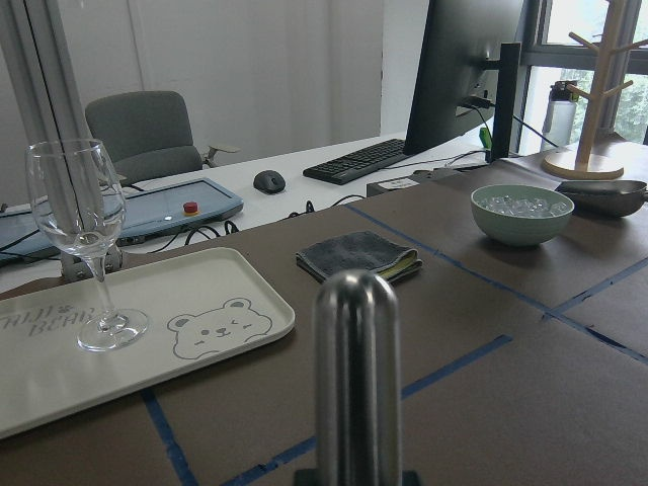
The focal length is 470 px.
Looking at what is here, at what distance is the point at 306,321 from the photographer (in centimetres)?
50.2

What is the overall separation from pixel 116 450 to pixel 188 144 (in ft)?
6.533

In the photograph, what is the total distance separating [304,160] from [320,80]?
1.320 m

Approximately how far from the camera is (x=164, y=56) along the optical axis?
2.360 metres

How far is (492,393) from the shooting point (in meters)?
0.402

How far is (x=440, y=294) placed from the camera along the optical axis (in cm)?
54.5

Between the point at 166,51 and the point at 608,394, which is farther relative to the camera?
the point at 166,51

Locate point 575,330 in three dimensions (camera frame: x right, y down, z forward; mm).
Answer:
(255, 86, 478)

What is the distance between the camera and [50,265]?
852 mm

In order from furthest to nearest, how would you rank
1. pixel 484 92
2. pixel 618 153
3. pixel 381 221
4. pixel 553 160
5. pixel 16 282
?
1. pixel 484 92
2. pixel 618 153
3. pixel 553 160
4. pixel 16 282
5. pixel 381 221

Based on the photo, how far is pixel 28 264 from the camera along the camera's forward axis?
85.9cm

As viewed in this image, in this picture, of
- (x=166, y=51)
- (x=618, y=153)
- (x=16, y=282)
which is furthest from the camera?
(x=166, y=51)

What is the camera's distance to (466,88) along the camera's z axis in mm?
1043

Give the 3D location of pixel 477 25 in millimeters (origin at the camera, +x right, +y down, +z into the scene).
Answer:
(320, -461, 985)

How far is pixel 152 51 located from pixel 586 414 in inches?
97.21

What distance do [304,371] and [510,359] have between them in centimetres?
19.3

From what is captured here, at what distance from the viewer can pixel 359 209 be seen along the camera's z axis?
78.9 centimetres

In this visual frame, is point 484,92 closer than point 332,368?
No

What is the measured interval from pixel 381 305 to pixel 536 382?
373mm

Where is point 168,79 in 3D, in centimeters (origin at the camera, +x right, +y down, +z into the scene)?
(-79.7, -85.1, 240.6)

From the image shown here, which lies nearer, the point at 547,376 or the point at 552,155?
the point at 547,376

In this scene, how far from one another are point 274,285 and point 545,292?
0.317 metres

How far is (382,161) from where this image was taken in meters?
1.346
